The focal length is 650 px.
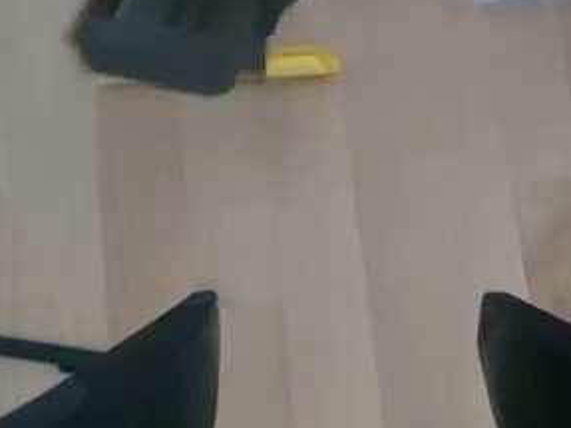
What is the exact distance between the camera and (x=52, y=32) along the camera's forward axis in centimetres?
36.8

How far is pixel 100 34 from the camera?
20.1 cm

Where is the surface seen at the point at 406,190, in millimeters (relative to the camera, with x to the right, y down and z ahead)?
(69, -14, 370)

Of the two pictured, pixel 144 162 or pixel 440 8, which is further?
pixel 440 8

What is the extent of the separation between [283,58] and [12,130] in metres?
0.157

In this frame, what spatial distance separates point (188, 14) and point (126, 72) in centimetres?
3.1

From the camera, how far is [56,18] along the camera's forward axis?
37.0 centimetres

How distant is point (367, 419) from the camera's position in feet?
1.128

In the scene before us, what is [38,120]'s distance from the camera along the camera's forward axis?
14.07 inches

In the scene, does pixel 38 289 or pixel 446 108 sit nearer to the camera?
pixel 38 289

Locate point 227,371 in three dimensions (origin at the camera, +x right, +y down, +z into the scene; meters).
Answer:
(-0.031, 0.084, 0.342)

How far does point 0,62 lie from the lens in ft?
1.187

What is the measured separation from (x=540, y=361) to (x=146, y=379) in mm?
50

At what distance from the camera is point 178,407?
8.8 centimetres

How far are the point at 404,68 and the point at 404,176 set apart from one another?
66 millimetres

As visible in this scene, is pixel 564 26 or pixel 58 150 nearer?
pixel 58 150

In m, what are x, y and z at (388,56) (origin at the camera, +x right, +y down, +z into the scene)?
(0.062, -0.094, 0.385)

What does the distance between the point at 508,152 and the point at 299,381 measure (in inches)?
7.11

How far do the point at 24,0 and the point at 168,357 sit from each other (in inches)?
13.70

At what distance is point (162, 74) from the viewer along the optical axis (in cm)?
20.7

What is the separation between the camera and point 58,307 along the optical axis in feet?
1.114
